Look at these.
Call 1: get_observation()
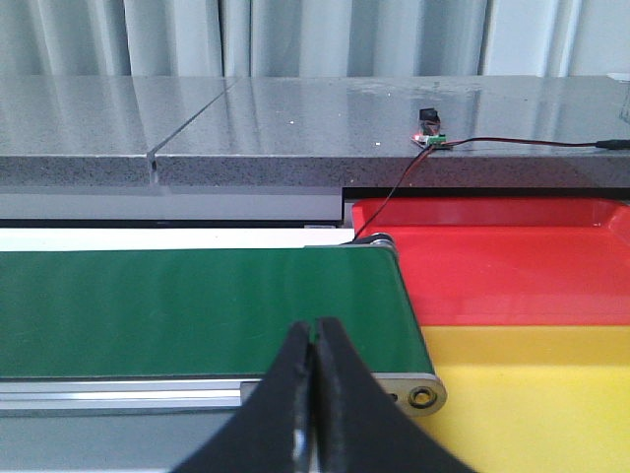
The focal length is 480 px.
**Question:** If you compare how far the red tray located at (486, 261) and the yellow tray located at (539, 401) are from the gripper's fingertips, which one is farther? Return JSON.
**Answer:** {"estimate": "red tray"}

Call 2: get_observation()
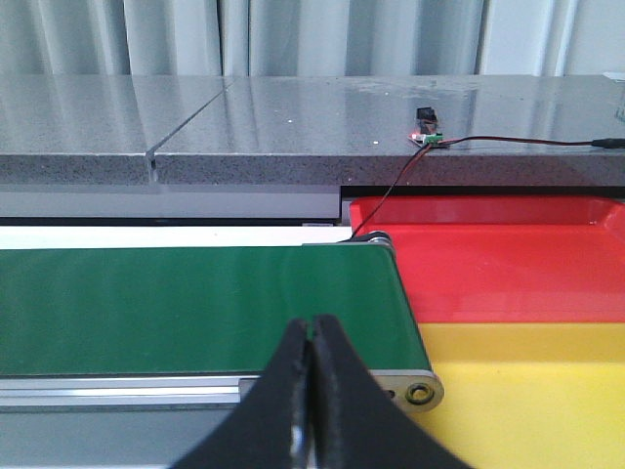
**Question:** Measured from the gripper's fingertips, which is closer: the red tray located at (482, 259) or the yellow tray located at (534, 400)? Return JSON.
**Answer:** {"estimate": "yellow tray"}

